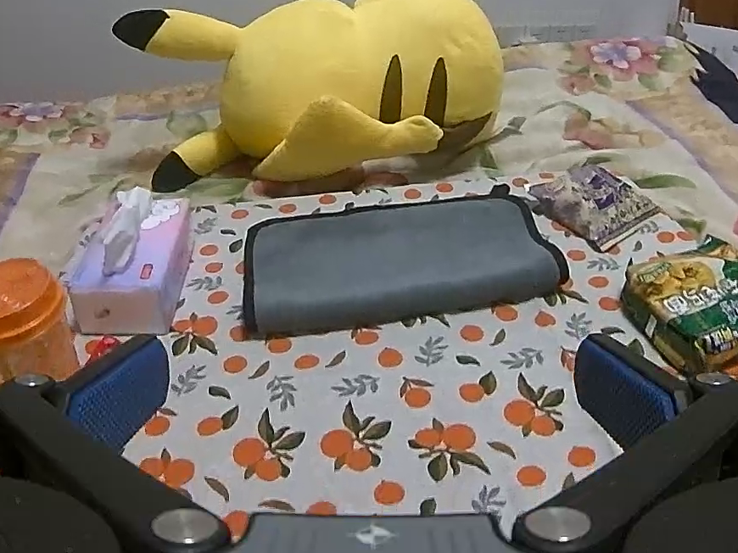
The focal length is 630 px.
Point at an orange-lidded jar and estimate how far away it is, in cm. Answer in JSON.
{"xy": [19, 315], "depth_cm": 36.7}
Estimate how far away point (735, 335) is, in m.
0.467
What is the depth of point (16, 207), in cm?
76.1
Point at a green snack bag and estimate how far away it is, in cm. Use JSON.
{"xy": [706, 303], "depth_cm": 49.8}
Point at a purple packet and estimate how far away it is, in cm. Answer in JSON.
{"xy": [600, 201], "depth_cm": 67.9}
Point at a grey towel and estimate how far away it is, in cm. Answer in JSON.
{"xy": [400, 265], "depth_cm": 60.9}
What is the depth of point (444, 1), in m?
0.834
